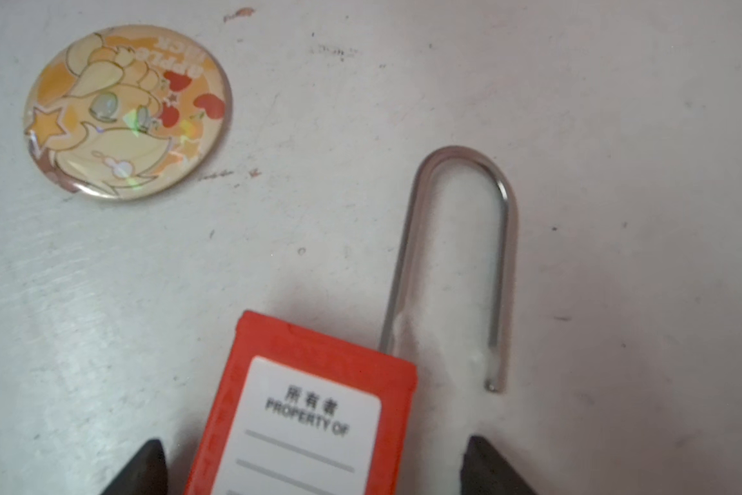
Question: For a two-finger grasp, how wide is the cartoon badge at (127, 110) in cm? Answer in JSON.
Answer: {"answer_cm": 5.9}

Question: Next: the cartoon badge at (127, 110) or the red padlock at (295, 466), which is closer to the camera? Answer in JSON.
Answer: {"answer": "red padlock"}

